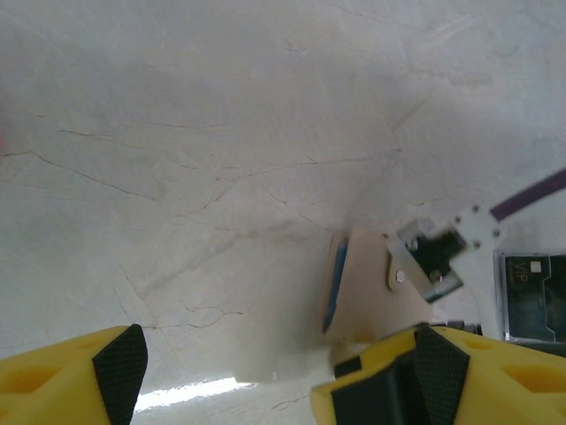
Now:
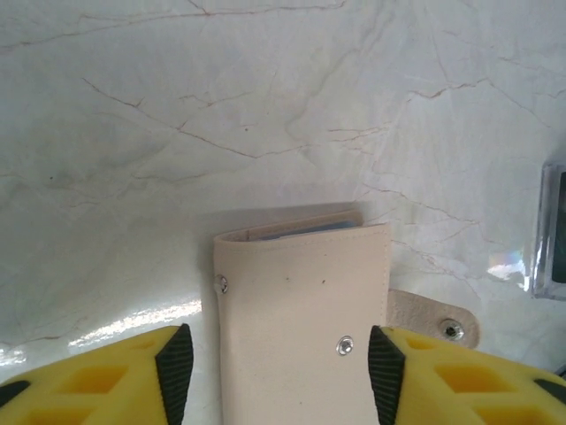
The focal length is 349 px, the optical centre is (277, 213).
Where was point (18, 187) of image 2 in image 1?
[238, 235]
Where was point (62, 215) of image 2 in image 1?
[251, 251]
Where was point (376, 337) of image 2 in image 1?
on the gripper
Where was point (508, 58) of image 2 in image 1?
[461, 185]
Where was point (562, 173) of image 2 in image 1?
[506, 258]
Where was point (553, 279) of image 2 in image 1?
[511, 335]
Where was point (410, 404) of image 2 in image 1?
on the gripper
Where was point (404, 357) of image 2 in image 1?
on the gripper
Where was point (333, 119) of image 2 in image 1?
[368, 214]
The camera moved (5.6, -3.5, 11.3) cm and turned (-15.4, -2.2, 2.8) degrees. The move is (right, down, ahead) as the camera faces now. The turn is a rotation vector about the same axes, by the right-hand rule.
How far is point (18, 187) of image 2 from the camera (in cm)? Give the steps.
Match in image 1: (238, 235)
Lens distortion: small
Corrected for the turn = (238, 235) rotated by (15.4, 2.2, -2.8) degrees = (250, 142)
Shift in x = 250 - 18 = 232 px
Pixels from centre = 250 - 277 = -27 px
Depth = (focal length · move right - pixels from centre · move ahead) / shift = (349 · 5.6 - (-27) · 11.3) / 232 = (1954.4 - (-305.1)) / 232 = 2259.5 / 232 = 9.7 cm
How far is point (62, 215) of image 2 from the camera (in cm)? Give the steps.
Match in image 1: (251, 251)
Lens distortion: small
Corrected for the turn = (251, 251) rotated by (15.4, 2.2, -2.8) degrees = (264, 158)
Shift in x = 264 - 62 = 202 px
Pixels from centre = 264 - 277 = -13 px
Depth = (focal length · move right - pixels from centre · move ahead) / shift = (349 · 5.6 - (-13) · 11.3) / 202 = (1954.4 - (-146.9)) / 202 = 2101.3 / 202 = 10.4 cm
